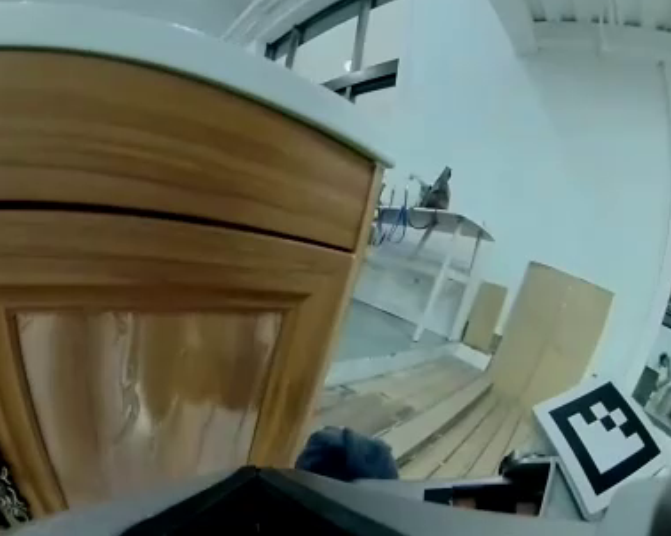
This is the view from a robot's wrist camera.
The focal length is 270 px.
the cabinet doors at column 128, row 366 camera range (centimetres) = 11.6
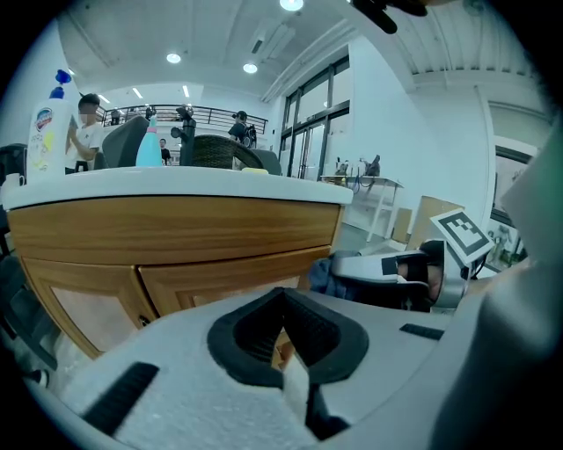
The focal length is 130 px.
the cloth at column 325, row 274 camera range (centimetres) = 15.2
